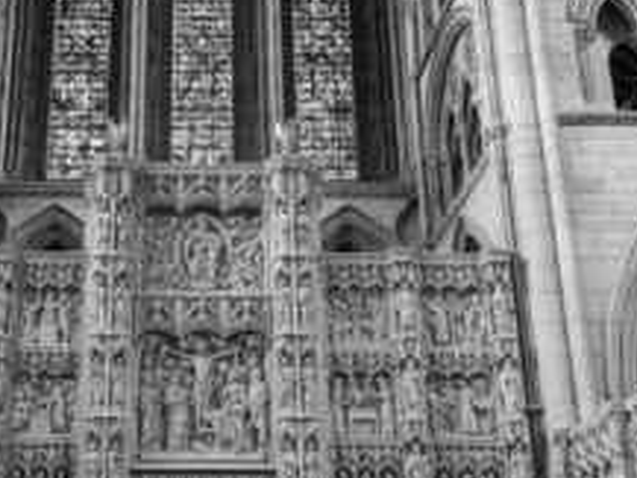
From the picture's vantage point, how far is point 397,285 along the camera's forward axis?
54.9 ft

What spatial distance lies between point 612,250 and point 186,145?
37.6ft

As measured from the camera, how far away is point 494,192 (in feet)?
58.9

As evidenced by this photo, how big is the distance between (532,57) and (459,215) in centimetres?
397

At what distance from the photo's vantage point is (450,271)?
17.0 metres

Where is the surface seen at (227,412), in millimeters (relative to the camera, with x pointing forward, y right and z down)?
(16126, -1319, 2459)

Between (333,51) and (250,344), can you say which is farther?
(333,51)

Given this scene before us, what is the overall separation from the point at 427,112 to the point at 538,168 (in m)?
6.68

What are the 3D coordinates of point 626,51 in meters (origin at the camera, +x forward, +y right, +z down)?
(20.74, 5.51, -3.41)

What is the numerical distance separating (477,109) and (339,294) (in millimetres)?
5136

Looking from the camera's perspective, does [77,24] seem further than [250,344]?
Yes

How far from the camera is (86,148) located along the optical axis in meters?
25.0

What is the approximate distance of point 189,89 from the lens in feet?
84.0

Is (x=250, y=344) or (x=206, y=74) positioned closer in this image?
(x=250, y=344)

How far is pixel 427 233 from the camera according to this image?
22623 millimetres

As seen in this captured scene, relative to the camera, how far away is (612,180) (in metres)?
16.8

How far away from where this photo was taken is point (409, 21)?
80.3 feet

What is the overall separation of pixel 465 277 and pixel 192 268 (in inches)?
160

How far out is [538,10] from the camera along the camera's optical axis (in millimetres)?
17538

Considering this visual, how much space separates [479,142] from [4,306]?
8.78m

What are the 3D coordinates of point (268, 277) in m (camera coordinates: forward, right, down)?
(16.72, -0.76, 0.56)
